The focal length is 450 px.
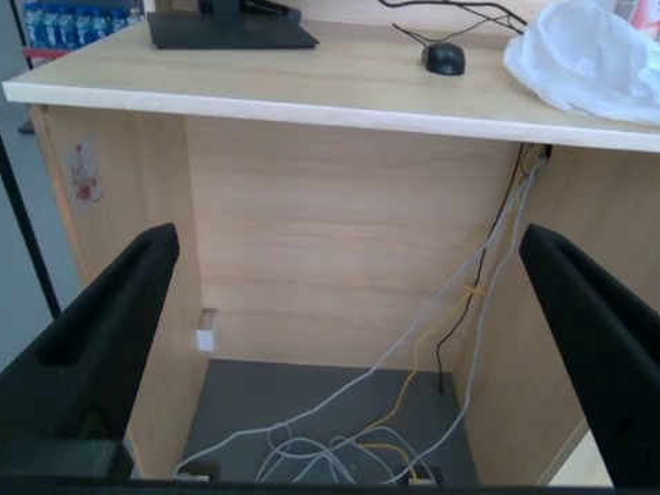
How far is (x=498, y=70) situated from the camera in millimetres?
609

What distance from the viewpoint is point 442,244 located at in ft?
3.467

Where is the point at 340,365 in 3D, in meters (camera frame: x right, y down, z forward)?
(0.026, 0.347, 1.311)

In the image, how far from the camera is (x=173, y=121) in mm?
821

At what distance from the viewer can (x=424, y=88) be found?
1.667ft

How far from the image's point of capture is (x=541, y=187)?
0.898 metres

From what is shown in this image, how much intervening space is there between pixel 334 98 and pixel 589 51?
0.262 metres

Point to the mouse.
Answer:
(443, 58)

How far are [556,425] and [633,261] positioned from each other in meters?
0.347

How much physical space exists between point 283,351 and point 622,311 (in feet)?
4.059

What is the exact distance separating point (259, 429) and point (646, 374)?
3.870 feet

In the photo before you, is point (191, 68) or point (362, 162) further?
point (362, 162)

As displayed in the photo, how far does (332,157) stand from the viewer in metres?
0.925

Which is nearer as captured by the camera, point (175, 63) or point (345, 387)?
point (175, 63)

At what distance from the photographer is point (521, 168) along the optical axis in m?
0.921

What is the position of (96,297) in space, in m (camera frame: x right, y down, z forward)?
(-0.051, 0.011, 0.096)

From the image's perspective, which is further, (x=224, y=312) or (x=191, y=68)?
(x=224, y=312)

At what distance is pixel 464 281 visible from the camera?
111.7 cm
